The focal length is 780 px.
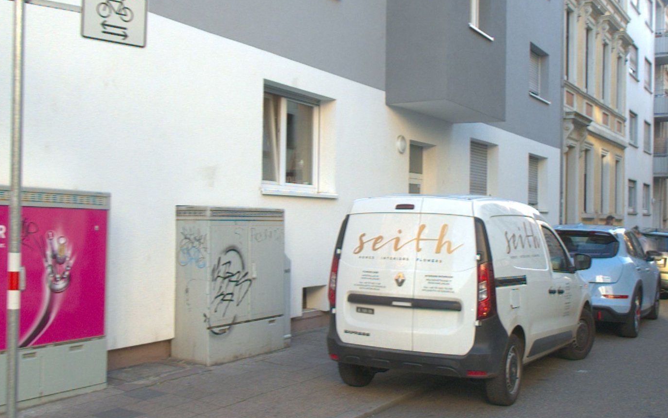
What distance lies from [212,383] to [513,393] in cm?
276

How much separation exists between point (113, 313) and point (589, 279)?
554 cm

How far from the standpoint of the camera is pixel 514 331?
664 centimetres

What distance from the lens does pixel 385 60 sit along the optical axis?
1243cm

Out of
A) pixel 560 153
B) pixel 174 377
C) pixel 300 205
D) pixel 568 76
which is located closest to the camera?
pixel 174 377

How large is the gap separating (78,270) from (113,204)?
3.55ft

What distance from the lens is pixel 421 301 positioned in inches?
262

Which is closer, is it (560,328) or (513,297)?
(513,297)

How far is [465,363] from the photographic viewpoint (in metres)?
6.42

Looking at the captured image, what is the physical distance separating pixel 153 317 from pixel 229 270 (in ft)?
2.96

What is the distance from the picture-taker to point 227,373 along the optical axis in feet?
25.5

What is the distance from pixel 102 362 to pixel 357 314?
2243 mm

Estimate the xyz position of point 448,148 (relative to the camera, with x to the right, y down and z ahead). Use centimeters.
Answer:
(216, -108, 1466)

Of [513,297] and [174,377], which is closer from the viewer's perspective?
[513,297]

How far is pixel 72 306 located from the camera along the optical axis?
6.54m

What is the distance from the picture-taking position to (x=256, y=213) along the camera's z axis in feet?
28.6

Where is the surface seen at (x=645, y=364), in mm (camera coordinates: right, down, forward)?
(3536, 1676, 8733)

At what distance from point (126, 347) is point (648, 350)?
252 inches

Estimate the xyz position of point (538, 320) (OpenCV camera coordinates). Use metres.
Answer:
(1.94, 1.01, 7.35)

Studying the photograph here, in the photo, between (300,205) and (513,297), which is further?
(300,205)

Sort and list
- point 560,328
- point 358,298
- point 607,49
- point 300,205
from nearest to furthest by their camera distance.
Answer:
point 358,298, point 560,328, point 300,205, point 607,49

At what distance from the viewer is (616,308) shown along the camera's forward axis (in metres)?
11.0

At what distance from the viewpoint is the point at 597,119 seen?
26.2 metres
